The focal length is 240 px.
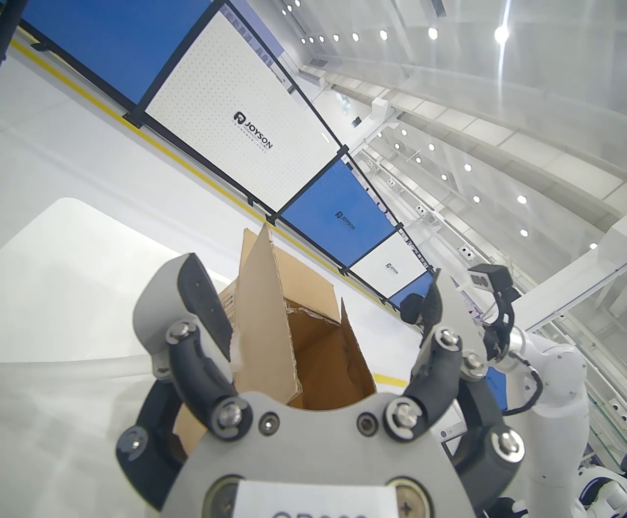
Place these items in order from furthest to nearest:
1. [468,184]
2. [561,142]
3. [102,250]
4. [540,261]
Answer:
[468,184] → [540,261] → [561,142] → [102,250]

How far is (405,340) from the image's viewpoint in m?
4.094

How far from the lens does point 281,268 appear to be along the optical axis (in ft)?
1.662

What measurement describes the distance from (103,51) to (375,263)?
366.7cm

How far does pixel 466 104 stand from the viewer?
7.310 m

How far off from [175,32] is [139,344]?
220.4 centimetres

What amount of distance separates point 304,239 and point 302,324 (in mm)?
2599

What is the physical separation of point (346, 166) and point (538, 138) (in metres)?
7.399

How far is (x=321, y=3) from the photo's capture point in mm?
8188

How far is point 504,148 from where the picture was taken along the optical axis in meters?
6.713

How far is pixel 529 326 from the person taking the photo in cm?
552.4

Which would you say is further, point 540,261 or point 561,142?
point 540,261

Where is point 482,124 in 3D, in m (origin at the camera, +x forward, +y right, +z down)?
(7.339, 5.332, -4.425)

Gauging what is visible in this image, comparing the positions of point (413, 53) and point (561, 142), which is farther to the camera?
point (413, 53)

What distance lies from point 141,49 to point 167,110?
0.410 metres

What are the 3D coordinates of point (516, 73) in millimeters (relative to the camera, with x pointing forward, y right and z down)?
(5615, 5217, -4928)

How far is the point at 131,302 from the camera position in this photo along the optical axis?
0.384m

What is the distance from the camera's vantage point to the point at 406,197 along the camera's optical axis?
8.612 meters

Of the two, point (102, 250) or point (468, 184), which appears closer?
point (102, 250)

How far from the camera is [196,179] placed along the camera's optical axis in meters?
2.018

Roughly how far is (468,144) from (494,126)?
3.078 feet

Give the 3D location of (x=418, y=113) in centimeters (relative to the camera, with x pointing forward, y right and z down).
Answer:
(871.2, 376.2, -558.1)

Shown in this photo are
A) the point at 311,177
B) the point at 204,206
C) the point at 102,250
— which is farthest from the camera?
the point at 311,177
